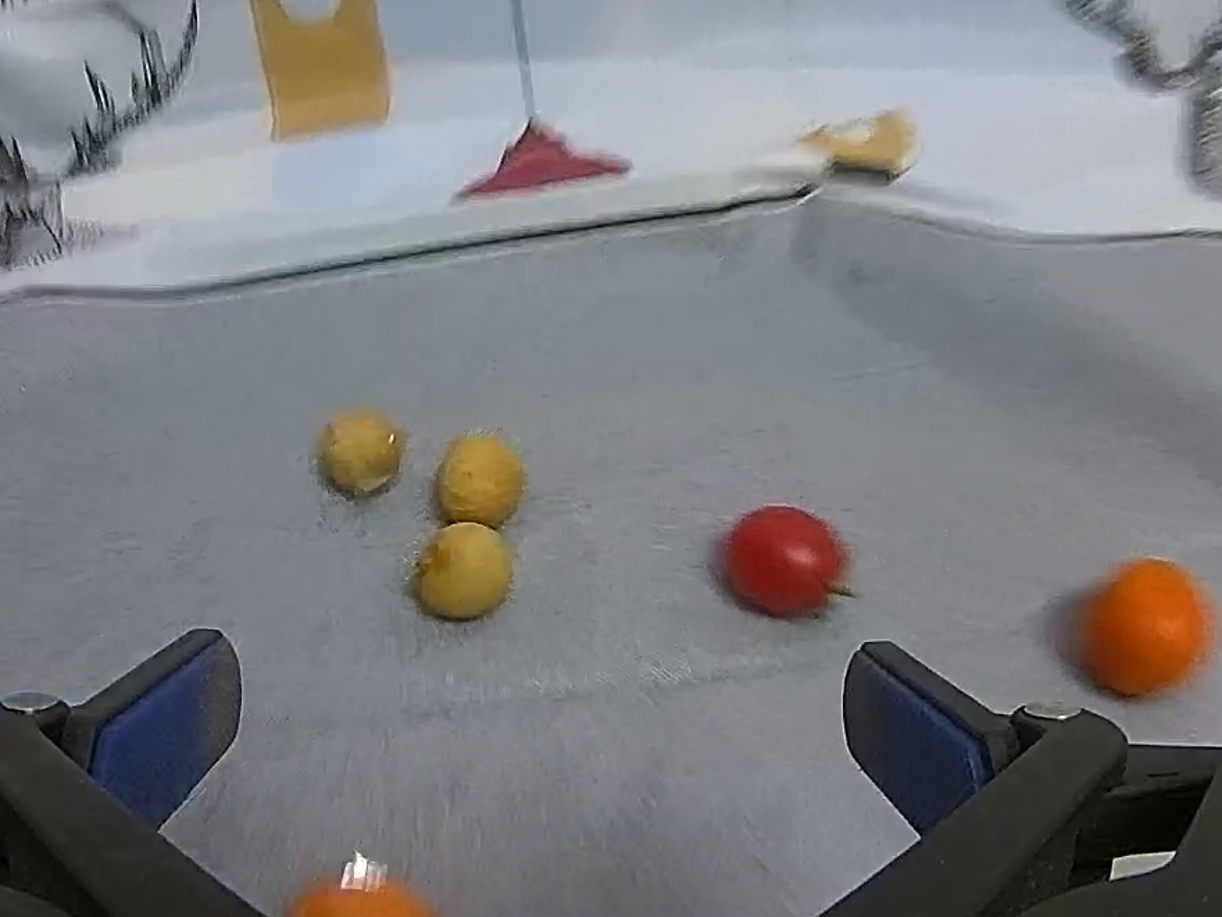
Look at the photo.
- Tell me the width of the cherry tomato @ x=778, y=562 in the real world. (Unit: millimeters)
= 36
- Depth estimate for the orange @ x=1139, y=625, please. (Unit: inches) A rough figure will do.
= 9
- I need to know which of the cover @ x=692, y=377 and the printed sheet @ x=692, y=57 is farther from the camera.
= printed sheet
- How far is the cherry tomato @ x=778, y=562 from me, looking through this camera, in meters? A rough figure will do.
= 0.27
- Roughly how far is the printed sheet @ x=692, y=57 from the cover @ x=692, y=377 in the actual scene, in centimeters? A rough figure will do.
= 21
